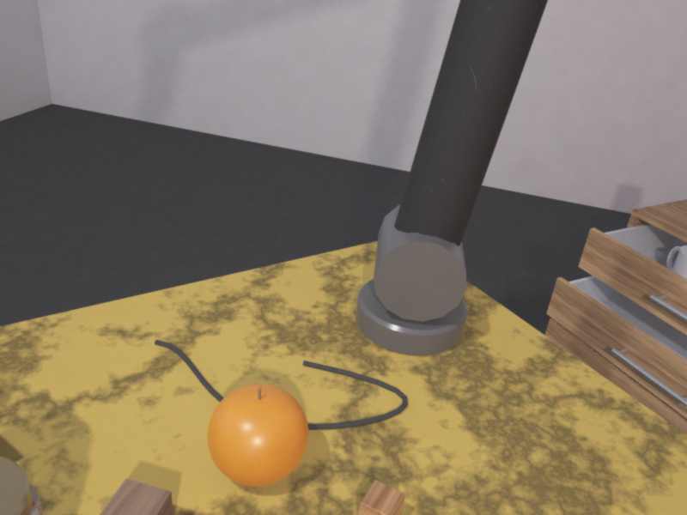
The distance from the camera to the surface at column 683, row 263 exceeds that to the surface at column 472, row 143 by 687 millimeters.
The estimated depth of the surface at column 282, row 432 from the camera is 482 millimeters.
The surface at column 527, row 487 has a depth from the camera of 539 millimeters.
